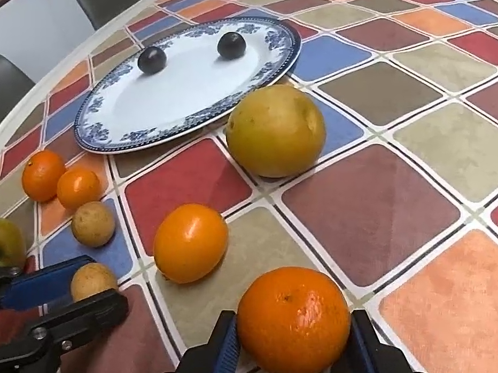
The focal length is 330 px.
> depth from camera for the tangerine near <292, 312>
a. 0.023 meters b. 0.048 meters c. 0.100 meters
c
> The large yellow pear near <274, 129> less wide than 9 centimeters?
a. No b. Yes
b
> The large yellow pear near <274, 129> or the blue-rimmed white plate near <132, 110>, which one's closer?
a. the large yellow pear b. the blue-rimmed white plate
a
